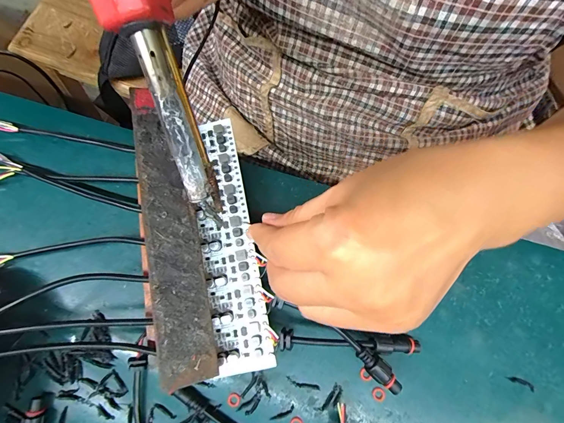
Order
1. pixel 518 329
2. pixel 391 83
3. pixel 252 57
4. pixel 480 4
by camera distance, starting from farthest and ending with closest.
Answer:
pixel 252 57 → pixel 391 83 → pixel 518 329 → pixel 480 4

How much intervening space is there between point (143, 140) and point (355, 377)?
0.213m

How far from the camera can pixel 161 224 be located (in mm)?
185

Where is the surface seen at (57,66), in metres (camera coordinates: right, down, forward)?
(-0.390, -0.252, 0.523)

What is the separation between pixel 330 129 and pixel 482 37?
0.427ft

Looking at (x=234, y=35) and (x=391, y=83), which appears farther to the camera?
(x=234, y=35)

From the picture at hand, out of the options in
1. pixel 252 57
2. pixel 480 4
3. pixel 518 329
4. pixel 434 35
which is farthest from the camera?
pixel 252 57

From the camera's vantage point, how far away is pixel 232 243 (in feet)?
0.679

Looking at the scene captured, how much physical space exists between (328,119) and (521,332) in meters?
0.217

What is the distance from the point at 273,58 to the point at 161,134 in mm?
136

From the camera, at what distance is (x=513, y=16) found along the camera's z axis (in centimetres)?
16.8

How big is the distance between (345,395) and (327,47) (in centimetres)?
26.2

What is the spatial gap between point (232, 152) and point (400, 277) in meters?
0.148

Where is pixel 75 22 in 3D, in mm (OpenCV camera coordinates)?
(-367, -336, 534)

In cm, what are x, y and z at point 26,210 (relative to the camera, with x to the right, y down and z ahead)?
(-20.0, -0.1, 23.5)

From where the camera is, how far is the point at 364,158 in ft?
0.993

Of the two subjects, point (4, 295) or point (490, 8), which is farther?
point (4, 295)

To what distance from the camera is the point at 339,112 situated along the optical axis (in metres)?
0.268

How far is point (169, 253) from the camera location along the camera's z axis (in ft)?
0.597

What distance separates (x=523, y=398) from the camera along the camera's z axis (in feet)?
0.662

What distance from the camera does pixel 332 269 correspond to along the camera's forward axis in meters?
0.124

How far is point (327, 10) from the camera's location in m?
0.210

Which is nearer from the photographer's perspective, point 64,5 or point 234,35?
point 234,35
